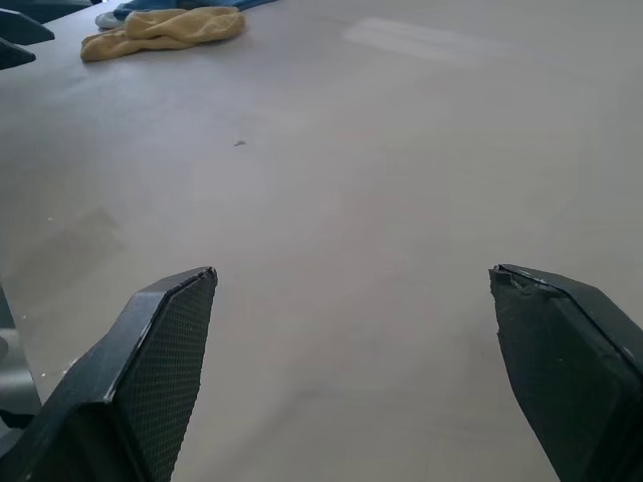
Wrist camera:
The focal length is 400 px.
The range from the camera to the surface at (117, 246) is 9.4 inches.
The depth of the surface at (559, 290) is 2.9 inches.
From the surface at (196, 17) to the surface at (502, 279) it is 20.2 inches.
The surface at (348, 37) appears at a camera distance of 16.0 inches.
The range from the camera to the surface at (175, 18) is 18.8 inches.
